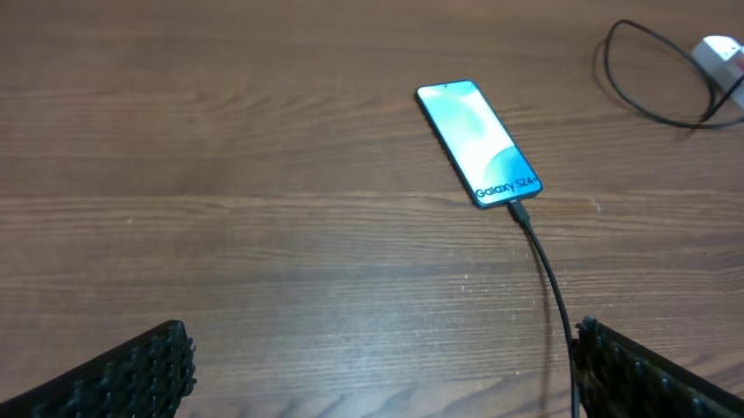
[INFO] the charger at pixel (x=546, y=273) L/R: Right
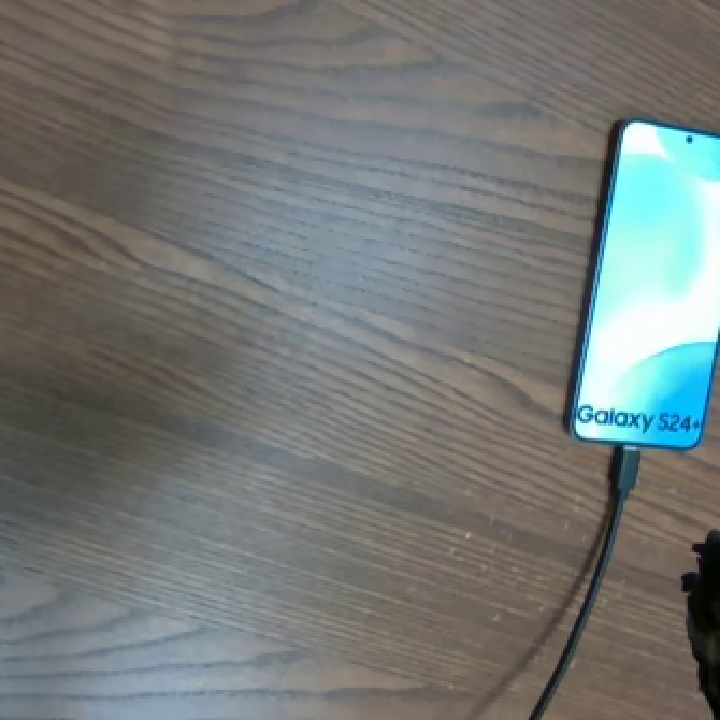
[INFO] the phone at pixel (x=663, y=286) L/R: Right
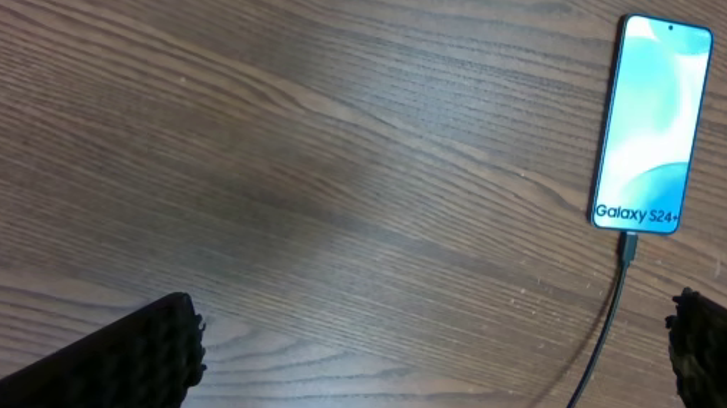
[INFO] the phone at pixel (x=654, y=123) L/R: Right
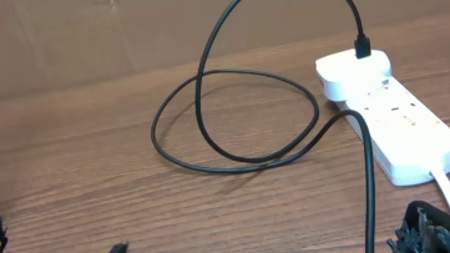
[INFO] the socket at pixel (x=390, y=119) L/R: Right
